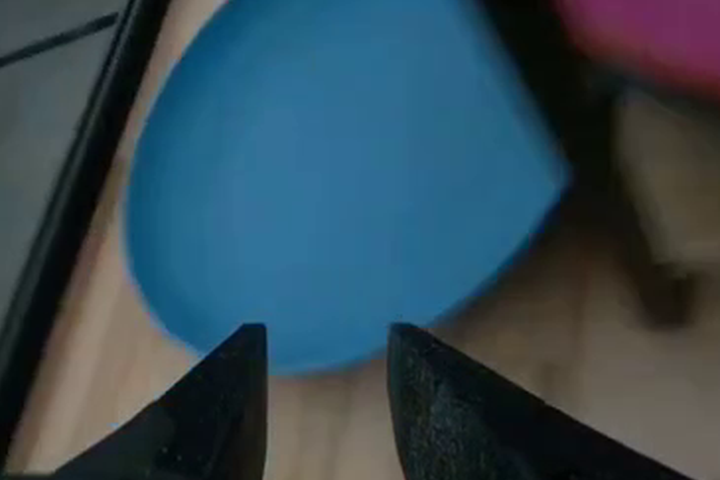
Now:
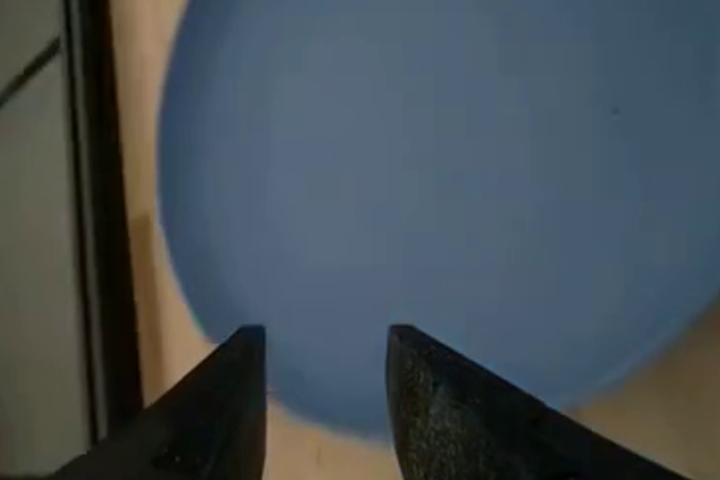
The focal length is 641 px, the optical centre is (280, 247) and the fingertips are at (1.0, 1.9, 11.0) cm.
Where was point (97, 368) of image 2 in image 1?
[31, 281]
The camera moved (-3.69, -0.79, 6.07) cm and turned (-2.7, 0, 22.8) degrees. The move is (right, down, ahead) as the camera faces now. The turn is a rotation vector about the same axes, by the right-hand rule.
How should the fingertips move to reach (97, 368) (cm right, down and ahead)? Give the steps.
In image 1: (31, 281)
Lens distortion: small
Without the rotation = (31, 281) rotated by (2.7, 0, -22.8) degrees = (59, 345)
Disparity in x = 59 - 97 = -38 px
Pixels from centre = 59 - 280 = -221 px
Depth = (focal length * move right - pixels from centre * move ahead) / disparity = (641 * (-3.69) - (-221) * 6.07) / (-38) = (-2365.29 - (-1341.47)) / (-38) = -1023.82 / (-38) = 26.9 cm
Right of the camera = (x - centre x) * depth / focal length = (97 - 280) * 26.9 / 641 = -7.7 cm
Down from the camera = (y - centre y) * depth / focal length = (368 - 247) * 26.9 / 641 = 5.1 cm
From the fingertips = (right, down, depth) - fingertips = (-7.7, 5.1, 26.9) - (1.0, 1.9, 11.0) = (-8.7, 3.2, 15.9) cm
Between the fingers? no
